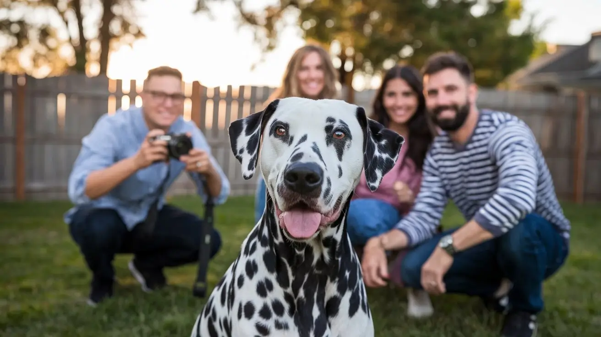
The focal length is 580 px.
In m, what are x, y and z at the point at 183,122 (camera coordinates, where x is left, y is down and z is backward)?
(0.93, -0.36, -4.57)

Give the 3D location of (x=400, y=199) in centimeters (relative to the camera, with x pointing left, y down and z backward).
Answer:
(-74, 23, -428)

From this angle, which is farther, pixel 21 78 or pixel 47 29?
pixel 47 29

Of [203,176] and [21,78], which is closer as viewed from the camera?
[203,176]

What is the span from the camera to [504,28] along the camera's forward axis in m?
19.1

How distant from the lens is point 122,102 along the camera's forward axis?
10.2m

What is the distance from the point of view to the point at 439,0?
17516 mm

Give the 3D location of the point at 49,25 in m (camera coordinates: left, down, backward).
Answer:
(6.77, -3.87, -15.61)

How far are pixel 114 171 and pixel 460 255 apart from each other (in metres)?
2.30

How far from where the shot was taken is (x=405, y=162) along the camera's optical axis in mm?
4344

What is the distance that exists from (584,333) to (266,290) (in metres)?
2.38

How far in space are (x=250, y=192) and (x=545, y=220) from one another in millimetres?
8011

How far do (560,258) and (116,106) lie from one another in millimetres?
8313

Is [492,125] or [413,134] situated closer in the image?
[492,125]

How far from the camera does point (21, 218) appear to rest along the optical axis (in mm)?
7746

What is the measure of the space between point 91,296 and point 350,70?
14.7 metres

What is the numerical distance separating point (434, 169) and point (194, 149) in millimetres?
1612

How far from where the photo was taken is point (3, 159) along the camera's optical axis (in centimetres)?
965

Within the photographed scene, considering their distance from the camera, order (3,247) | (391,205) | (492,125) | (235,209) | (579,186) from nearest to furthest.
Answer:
(492,125) < (391,205) < (3,247) < (235,209) < (579,186)

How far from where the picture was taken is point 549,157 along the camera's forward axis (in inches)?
467

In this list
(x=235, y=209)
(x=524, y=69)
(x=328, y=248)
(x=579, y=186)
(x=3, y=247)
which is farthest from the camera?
(x=524, y=69)

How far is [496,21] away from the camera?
59.0 feet

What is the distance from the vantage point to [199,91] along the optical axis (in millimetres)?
10547
